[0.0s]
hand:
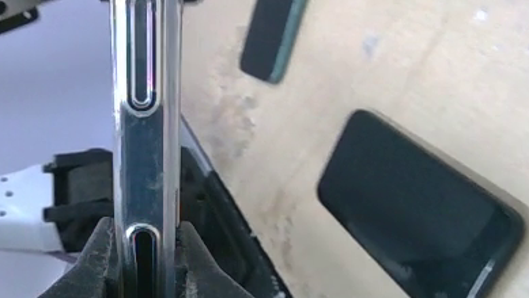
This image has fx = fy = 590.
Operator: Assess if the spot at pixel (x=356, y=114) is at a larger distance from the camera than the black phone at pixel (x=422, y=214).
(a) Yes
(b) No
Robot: (a)
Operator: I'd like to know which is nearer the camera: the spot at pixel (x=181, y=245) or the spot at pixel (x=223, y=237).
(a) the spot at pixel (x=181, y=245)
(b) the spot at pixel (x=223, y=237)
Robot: (a)
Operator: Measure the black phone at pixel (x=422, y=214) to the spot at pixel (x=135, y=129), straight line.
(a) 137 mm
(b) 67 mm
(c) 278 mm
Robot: (c)
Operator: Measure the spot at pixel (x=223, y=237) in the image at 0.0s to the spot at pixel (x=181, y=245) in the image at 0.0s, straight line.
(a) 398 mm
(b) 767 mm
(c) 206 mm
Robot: (a)
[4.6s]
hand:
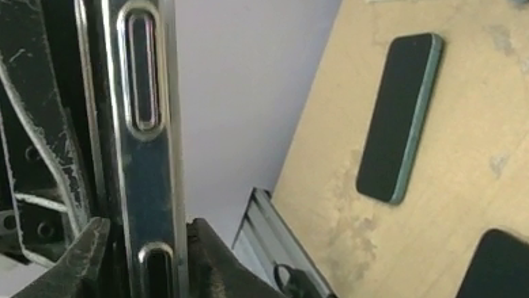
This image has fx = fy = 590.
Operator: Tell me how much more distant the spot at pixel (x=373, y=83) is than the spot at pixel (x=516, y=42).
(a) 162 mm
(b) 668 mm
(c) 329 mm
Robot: (a)
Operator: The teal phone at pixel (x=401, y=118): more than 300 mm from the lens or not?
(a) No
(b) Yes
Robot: (b)
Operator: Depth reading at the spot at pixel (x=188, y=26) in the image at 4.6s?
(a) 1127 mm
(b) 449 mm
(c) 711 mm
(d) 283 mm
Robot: (c)
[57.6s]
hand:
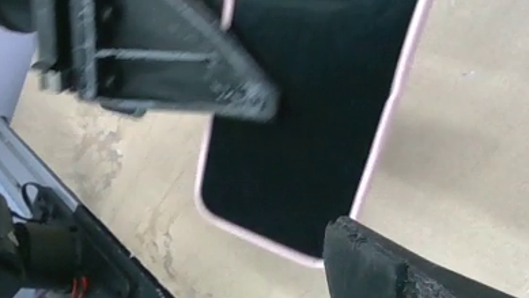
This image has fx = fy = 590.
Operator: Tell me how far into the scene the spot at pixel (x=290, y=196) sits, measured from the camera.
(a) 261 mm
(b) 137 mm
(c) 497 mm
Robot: (a)
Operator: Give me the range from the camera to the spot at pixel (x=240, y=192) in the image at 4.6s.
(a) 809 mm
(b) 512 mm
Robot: (a)
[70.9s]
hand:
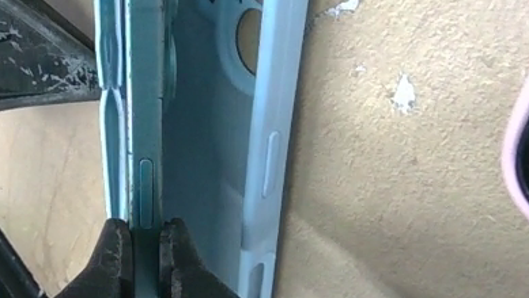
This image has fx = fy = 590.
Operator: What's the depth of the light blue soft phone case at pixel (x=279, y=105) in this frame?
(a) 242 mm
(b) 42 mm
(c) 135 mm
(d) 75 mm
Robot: (c)
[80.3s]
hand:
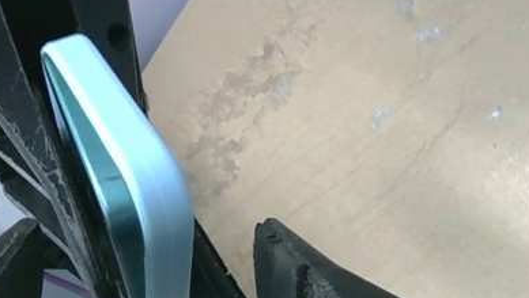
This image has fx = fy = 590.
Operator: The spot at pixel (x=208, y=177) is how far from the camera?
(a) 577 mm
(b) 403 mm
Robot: (a)
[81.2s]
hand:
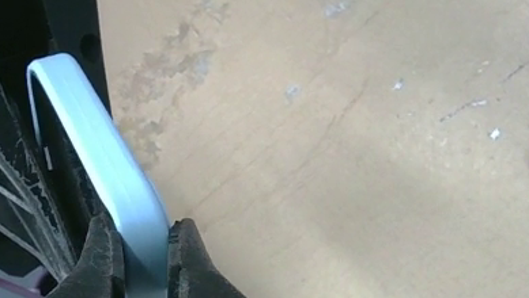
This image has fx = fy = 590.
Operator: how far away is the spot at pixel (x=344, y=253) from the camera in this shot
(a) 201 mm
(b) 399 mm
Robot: (b)
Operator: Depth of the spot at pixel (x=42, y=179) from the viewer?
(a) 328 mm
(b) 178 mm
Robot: (b)
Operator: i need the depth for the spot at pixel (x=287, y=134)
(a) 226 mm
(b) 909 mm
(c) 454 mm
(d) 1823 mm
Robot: (c)
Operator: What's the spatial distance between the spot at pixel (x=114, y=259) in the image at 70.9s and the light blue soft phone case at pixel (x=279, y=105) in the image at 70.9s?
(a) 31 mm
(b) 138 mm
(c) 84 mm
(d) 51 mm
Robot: (d)
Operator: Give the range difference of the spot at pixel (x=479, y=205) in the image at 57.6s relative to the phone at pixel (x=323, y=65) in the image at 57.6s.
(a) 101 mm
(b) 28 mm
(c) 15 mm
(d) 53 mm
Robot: (a)
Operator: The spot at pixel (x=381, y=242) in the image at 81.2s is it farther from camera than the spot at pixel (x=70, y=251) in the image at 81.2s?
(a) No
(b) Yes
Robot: (b)
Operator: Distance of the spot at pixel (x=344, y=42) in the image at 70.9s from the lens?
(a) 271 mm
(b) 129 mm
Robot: (b)
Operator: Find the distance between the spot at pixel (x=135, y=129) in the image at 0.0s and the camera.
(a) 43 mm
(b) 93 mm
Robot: (b)
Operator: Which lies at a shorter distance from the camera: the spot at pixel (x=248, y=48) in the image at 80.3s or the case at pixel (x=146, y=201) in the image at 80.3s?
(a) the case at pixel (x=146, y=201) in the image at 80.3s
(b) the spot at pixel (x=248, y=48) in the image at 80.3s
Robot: (a)
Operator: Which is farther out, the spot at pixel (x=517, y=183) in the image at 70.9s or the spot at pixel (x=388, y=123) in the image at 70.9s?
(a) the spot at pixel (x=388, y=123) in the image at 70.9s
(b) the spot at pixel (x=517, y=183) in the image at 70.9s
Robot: (a)
